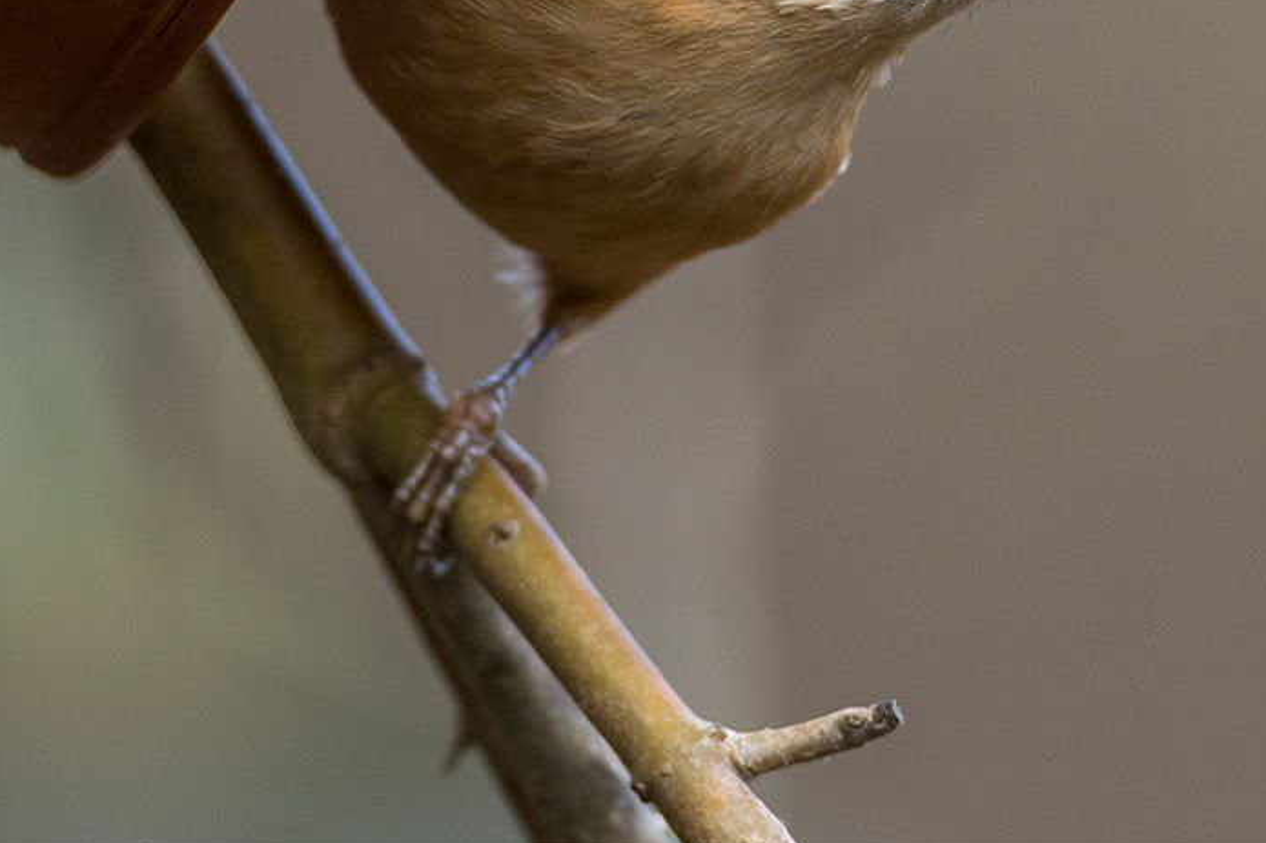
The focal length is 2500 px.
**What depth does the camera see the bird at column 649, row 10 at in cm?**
23.5

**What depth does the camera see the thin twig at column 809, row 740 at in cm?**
19.4

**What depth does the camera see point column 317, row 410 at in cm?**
24.7

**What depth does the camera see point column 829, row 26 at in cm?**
24.2

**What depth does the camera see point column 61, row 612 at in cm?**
31.5

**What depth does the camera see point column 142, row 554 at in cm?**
32.3

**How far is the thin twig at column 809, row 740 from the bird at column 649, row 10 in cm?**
7.3

